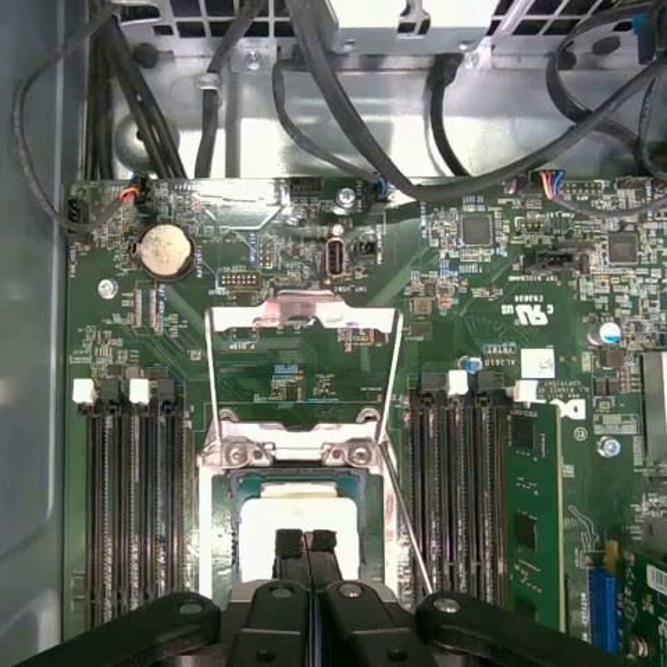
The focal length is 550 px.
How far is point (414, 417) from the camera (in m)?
0.21
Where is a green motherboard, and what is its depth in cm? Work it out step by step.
Position in the image: (482, 330)
Edge pixels: (66, 412), (645, 415)
Size in the image = sqrt((645 - 66)^2 + (415 - 412)^2) = 579 px
True size ≈ 22.4 cm
Distance from the camera = focal length * true size / size in the image = 550 * 22.4 / 579 = 21.3 cm
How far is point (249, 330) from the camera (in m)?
0.21
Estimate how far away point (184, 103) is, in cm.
23.9
